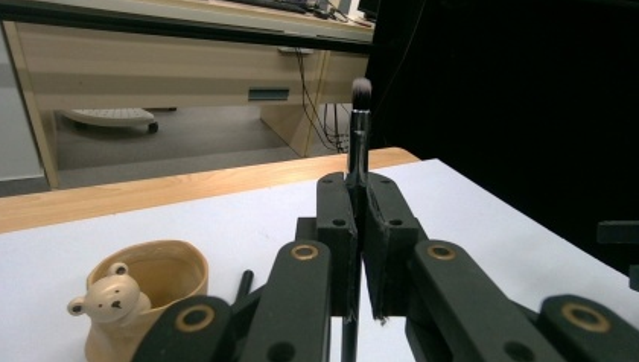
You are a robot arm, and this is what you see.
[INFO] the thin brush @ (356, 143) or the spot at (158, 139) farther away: the spot at (158, 139)
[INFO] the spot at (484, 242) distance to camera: 18.9 in
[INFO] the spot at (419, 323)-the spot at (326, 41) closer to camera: the spot at (419, 323)
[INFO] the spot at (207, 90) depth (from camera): 56.6 in
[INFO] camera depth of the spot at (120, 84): 49.3 in
